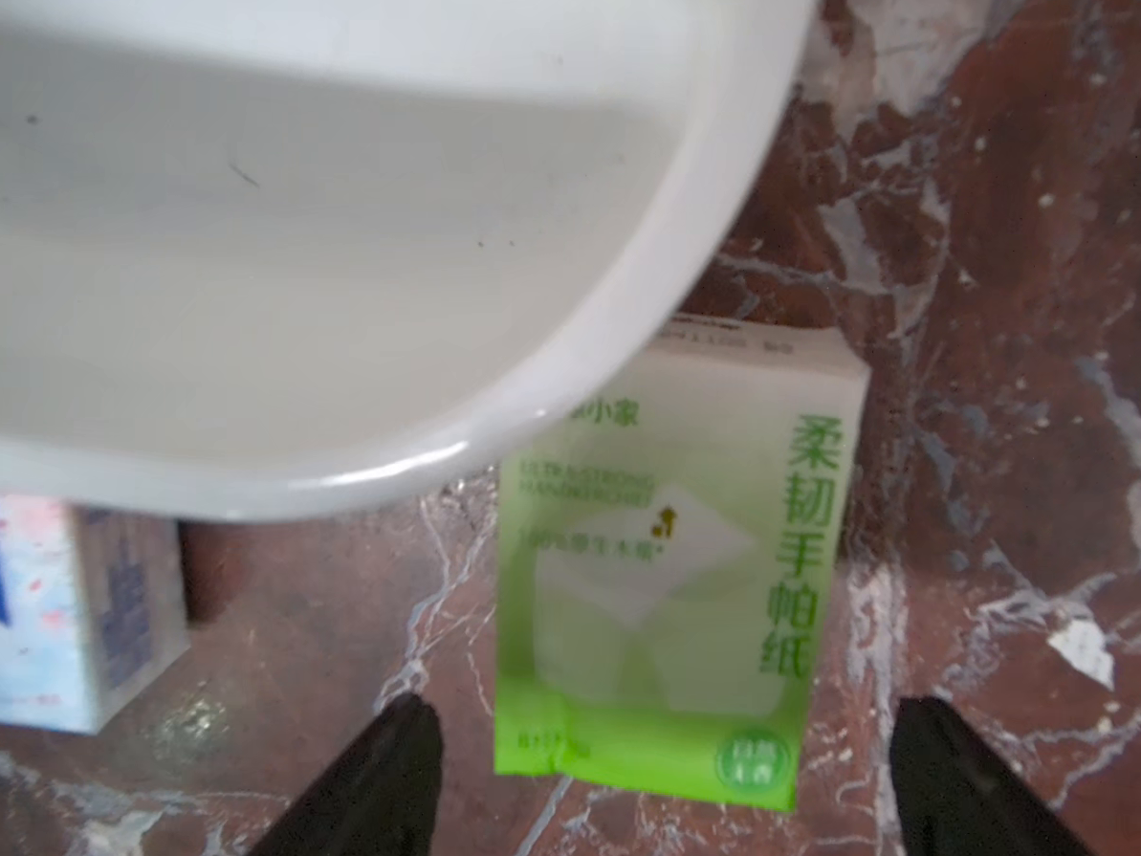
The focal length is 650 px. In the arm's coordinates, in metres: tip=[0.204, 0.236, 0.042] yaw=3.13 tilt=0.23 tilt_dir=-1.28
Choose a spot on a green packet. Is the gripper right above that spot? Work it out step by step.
Green packet: pixel (676, 502)
Where the gripper would land: (672, 684)
Gap right in the picture ≈ 0.001 m
Gap up in the picture ≈ 0.029 m
Picture right, in the arm's axes = (cos(yaw), sin(yaw)) = (cos(3.13), sin(3.13)) = (-1.000, 0.012)
Picture up, in the arm's axes = (-sin(yaw), cos(yaw)) = (-0.012, -1.000)
Move = gap right × picture right + gap up × picture up = 0.001 × (-1.000, 0.012) + 0.029 × (-0.012, -1.000) = (-0.001, -0.029) m
Goal = tip + move = (0.204, 0.236) + (-0.001, -0.029) = (0.203, 0.207) m
Length of the move = √((-0.001)² + (-0.029)²) = 0.029 m
Lined up (within 0.02 m)? 0.029 ≥ 0.02, so no
